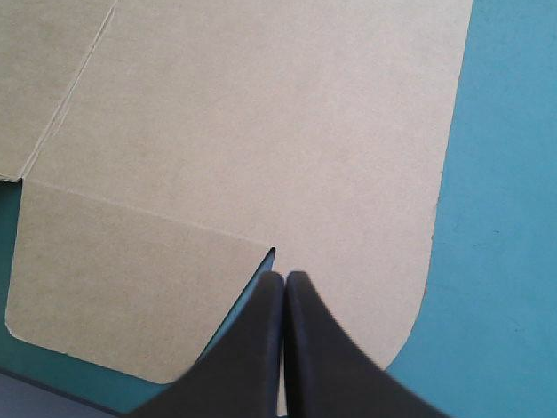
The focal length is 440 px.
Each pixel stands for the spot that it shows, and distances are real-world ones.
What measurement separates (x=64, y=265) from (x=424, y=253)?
23.6 cm

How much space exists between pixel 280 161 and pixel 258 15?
129 mm

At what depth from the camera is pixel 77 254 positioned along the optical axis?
0.950 feet

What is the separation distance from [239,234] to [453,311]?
0.481 ft

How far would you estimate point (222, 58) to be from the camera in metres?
0.337

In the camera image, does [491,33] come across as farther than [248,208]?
Yes

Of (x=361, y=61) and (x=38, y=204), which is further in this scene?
(x=361, y=61)

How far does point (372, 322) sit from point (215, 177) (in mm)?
142

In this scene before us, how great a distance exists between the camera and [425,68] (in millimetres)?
339

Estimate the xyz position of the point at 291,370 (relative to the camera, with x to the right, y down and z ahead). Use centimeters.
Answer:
(0.3, 3.4, 9.4)

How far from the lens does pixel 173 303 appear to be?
0.282 m

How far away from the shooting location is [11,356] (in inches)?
10.72

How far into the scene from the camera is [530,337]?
0.928 ft

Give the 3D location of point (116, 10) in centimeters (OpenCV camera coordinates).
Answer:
(-13.0, -15.9, 34.8)

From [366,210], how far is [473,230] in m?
0.074

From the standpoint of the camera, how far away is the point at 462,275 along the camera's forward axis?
293mm

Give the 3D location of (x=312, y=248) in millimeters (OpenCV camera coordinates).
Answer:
(23, 26, 295)

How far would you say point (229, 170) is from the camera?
1.016 ft

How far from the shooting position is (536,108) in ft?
1.086

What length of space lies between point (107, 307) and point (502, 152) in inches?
11.48

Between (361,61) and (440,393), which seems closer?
(440,393)
